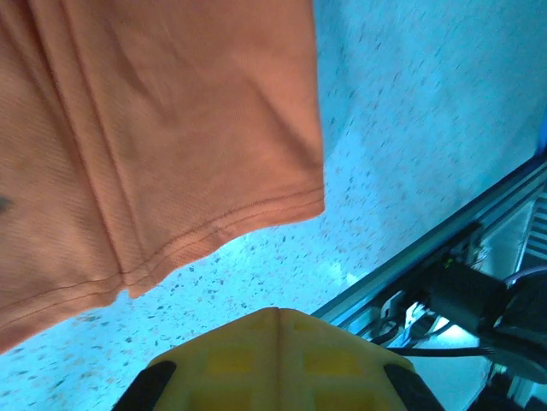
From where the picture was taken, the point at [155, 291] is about 17 cm away.
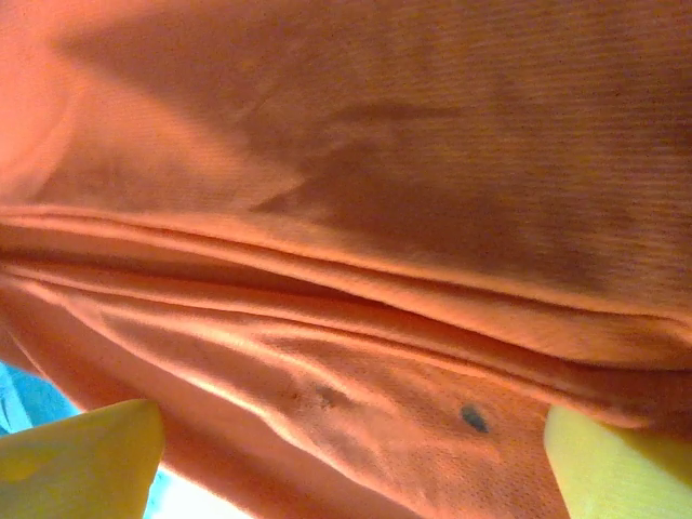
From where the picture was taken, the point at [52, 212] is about 17 cm away.
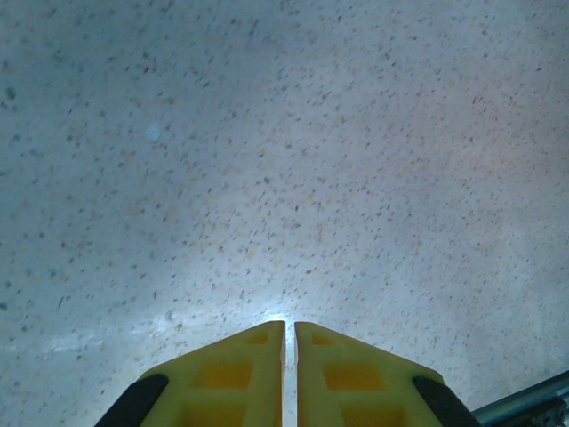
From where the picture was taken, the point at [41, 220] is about 17 cm away.
